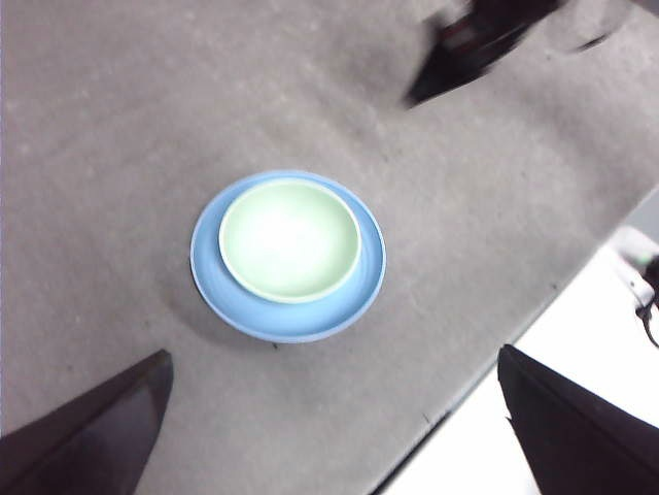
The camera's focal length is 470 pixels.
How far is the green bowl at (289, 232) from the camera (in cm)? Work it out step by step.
Actual size ≈ 14.7 cm
Edges: (219, 241), (360, 241)
Size in pixels = 360 − 219 = 141 px
Distance from the camera = focal length × actual size ÷ size in pixels = 470 × 14.7 ÷ 141 = 49.0 cm
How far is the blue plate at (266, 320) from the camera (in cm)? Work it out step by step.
Actual size ≈ 20.3 cm
Edges: (191, 256), (385, 256)
Size in pixels = 385 − 191 = 194 px
Distance from the camera = focal length × actual size ÷ size in pixels = 470 × 20.3 ÷ 194 = 49.2 cm
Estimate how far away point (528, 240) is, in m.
0.559
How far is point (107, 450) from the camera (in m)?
0.094
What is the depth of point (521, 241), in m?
0.558
